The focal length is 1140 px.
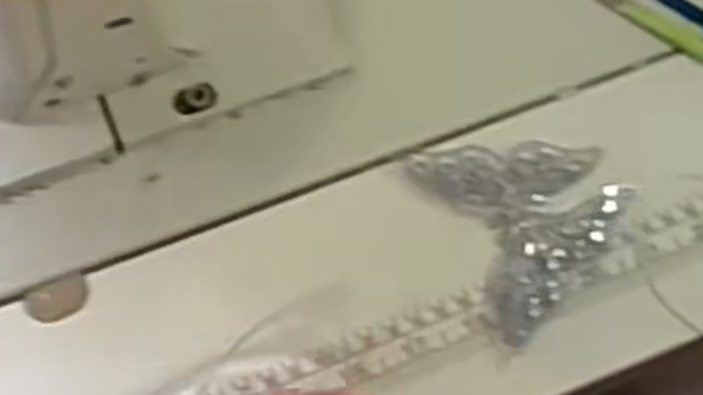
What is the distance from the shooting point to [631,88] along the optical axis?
48.4 centimetres

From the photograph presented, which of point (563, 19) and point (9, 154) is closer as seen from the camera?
point (9, 154)

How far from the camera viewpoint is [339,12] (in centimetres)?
47.8

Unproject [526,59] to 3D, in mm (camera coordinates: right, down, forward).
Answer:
(74, -58, 488)

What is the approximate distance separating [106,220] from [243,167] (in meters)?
0.058

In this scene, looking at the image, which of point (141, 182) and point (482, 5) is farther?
point (482, 5)

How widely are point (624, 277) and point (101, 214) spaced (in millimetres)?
205

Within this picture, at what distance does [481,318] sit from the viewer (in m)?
0.435

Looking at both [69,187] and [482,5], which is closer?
[69,187]

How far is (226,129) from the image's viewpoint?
45.7 centimetres

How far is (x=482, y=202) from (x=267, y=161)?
8.7cm

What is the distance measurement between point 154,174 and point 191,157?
1.6cm

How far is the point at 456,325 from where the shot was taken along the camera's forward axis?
0.435 m

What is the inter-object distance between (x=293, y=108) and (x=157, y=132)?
2.18 inches

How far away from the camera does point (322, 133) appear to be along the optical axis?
0.460m

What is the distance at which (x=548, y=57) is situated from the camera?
488 mm

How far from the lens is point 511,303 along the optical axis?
435mm

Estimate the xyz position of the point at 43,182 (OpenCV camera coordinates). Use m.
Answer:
(-0.120, -0.006, 0.441)

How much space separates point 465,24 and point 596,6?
57 mm

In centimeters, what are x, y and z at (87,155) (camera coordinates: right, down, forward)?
(-10.3, -1.6, 44.5)

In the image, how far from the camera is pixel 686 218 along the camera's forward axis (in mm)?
461
